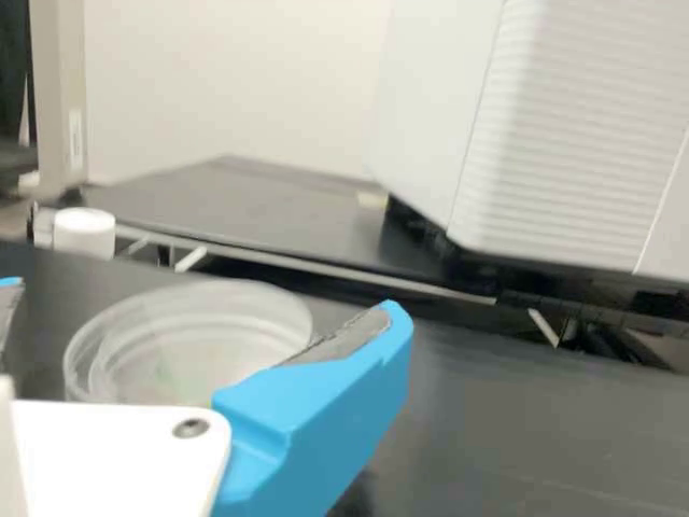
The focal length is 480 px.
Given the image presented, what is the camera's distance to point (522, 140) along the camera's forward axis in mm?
298

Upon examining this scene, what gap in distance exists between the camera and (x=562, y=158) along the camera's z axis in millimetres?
301

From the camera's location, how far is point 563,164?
0.302m
